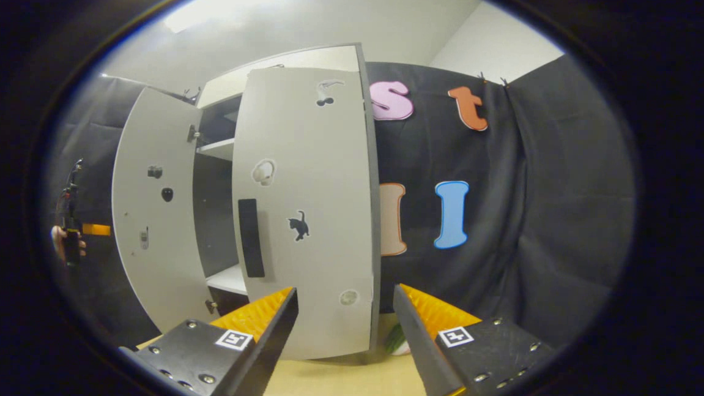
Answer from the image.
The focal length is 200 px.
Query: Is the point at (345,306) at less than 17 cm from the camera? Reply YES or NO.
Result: NO
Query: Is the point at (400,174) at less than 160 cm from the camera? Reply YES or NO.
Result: YES
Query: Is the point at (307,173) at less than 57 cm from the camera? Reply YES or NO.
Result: YES
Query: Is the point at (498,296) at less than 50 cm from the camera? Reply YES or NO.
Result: NO
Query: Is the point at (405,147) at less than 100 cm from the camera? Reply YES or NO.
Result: YES
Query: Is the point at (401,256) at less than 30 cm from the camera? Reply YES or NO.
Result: NO
